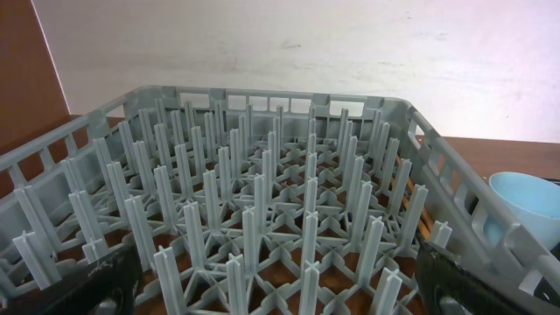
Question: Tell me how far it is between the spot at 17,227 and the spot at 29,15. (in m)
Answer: Somewhere around 0.522 m.

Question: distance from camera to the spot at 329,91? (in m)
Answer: Roughly 0.587 m from the viewpoint.

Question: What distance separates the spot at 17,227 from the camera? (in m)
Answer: The camera is 0.279 m from the spot at 17,227.

